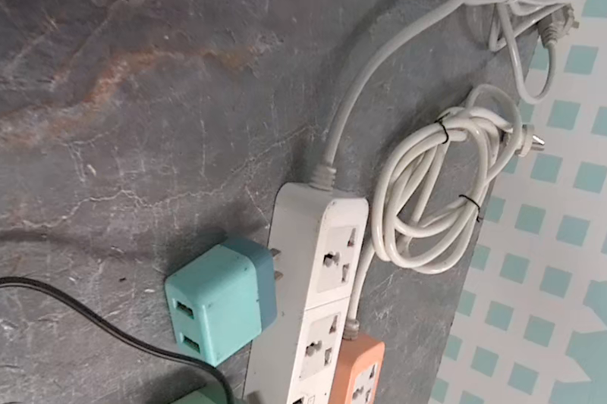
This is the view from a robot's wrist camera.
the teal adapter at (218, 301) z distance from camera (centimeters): 21.4
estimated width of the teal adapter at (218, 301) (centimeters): 5.2
